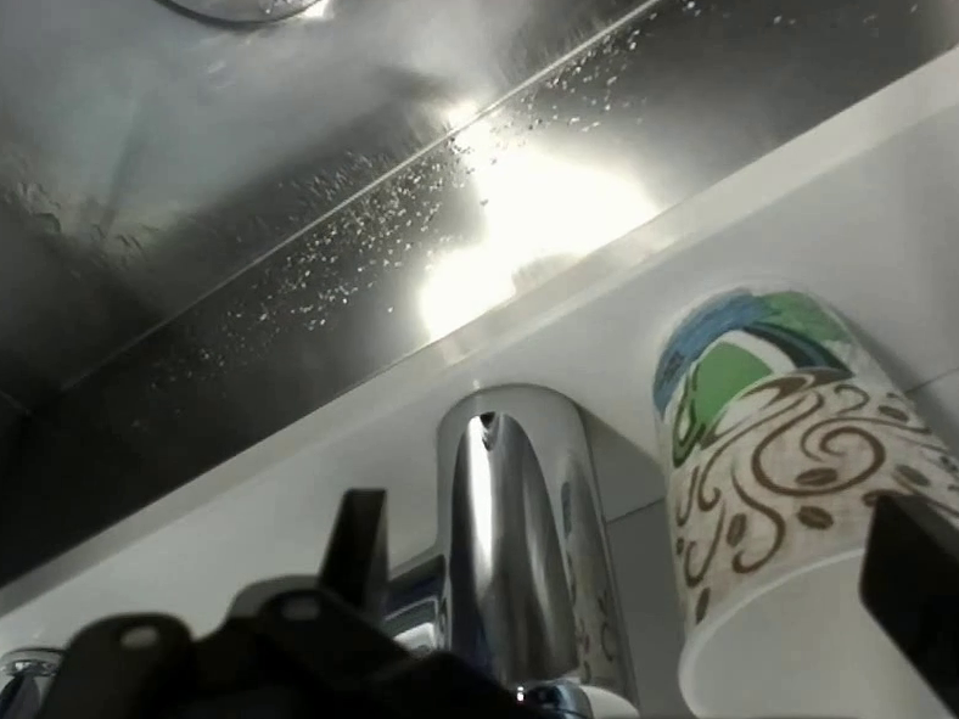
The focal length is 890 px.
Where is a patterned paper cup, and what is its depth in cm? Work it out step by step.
Position in the image: (798, 437)
Opposite edges: (653, 385), (943, 716)
Span in the image = sqrt((943 - 653)**2 + (716 - 385)**2) = 440 px
Actual span ~ 11.4 cm
Depth = focal length * actual span / span in the image = 890 * 11.4 / 440 = 23.1 cm
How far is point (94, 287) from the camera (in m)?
0.477
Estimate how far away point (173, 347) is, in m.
0.475
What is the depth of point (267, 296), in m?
0.451
